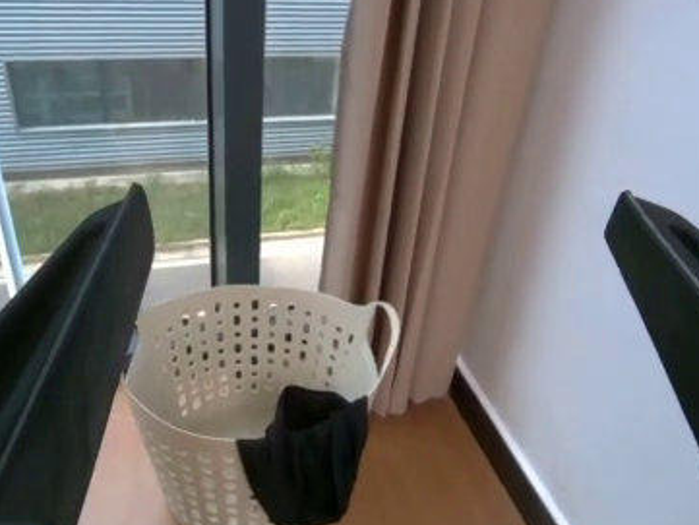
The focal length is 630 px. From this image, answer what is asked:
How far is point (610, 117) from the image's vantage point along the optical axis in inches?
34.73

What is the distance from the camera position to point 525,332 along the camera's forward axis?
1.138 metres

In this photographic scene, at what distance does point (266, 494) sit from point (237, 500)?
11.2cm

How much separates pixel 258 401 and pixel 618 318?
2.268ft

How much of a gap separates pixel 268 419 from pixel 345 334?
0.912ft

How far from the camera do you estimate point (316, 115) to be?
4.059 feet

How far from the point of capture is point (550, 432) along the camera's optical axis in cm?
109.4

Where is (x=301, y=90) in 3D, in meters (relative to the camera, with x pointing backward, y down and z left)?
(-1.193, -0.331, 0.092)

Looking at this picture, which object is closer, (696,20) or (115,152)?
(696,20)

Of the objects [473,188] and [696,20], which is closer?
[696,20]

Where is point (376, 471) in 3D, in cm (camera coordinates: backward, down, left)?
(-123.7, 40.7, -5.4)

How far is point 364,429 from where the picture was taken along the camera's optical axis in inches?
34.97

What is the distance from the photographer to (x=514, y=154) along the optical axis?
1099 mm

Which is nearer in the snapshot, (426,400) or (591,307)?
(591,307)

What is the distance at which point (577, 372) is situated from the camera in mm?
1012

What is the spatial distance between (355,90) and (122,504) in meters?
0.837

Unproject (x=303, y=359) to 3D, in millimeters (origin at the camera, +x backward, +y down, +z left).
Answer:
(-1186, 181, 86)

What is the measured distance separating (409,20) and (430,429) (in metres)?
0.826

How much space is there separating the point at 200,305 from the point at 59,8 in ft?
1.868

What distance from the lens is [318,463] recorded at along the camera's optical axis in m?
0.856

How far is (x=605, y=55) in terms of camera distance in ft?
2.875
